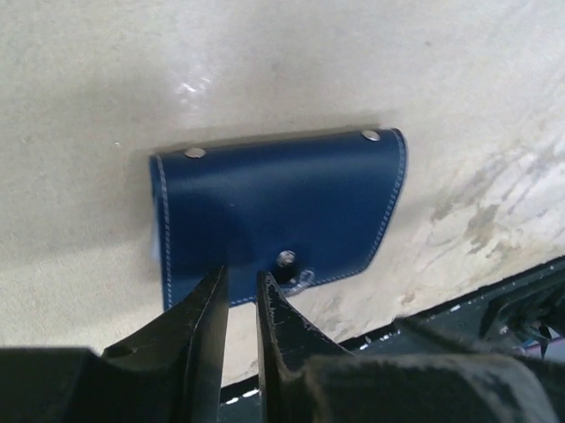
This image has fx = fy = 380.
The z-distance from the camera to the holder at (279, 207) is 0.148 meters.
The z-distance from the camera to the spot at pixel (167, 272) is 0.143 meters.
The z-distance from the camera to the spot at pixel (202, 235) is 0.139 meters.
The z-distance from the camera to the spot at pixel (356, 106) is 0.161 meters.
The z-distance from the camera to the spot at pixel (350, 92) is 0.156 meters.
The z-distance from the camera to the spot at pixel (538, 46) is 0.187 meters.
